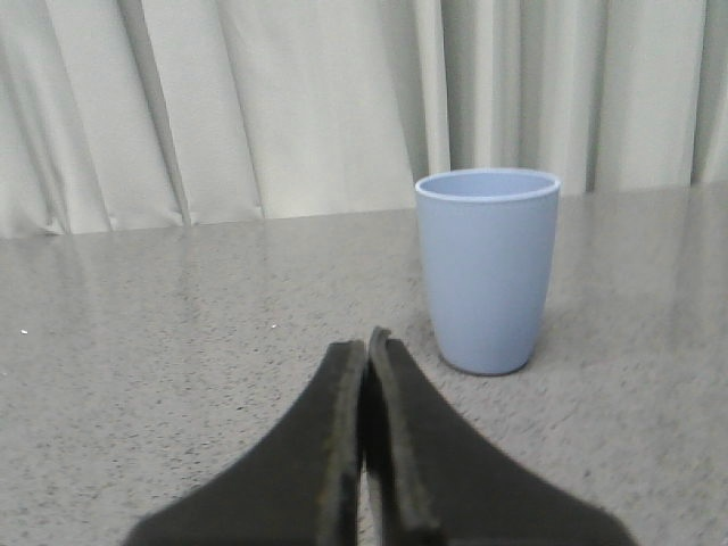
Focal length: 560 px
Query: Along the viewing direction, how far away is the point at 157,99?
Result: 62.6 cm
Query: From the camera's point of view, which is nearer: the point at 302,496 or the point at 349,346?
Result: The point at 302,496
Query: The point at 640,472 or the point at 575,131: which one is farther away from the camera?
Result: The point at 575,131
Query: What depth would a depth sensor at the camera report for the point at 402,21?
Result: 64.1 cm
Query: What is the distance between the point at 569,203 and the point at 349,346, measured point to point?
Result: 61.9 cm
